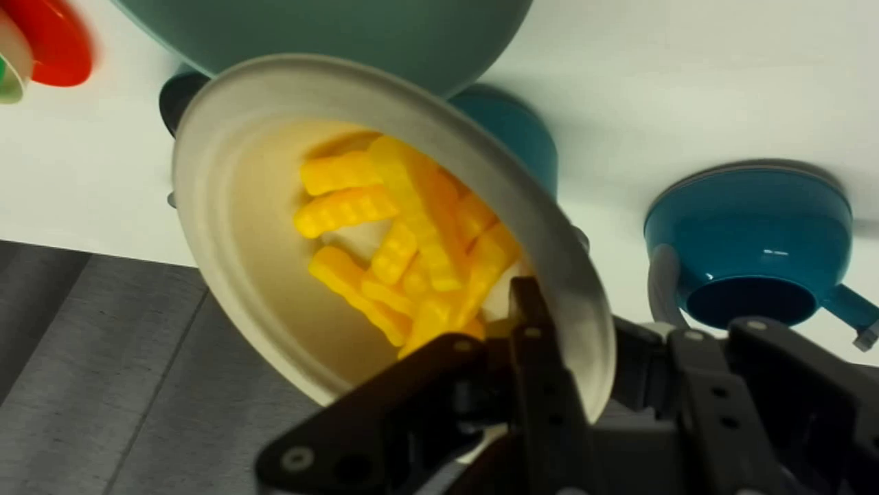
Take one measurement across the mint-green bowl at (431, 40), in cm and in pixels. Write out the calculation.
Real size ≈ 13.9 cm
Opposite edges: (168, 48), (504, 48)
Apparent size = 504 - 168 = 336 px
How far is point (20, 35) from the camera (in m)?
0.31
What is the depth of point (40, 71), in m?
0.34
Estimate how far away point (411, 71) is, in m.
0.23
